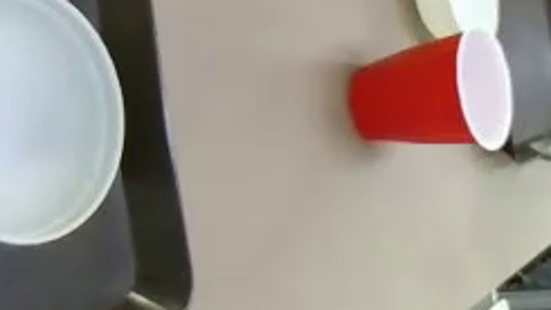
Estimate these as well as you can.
Prompt: Someone wants to drag the white bowl near (7, 108) to the red cup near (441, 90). Do they drag it right or left in the picture?
Response: Right

Prompt: Is the red cup more than 10 centimetres wide from edge to edge? Reply YES or NO.
Response: NO

Prompt: Is the white bowl near (7, 108) a place that the red cup reaches by moving closer to the camera or farther from the camera?
Response: Closer

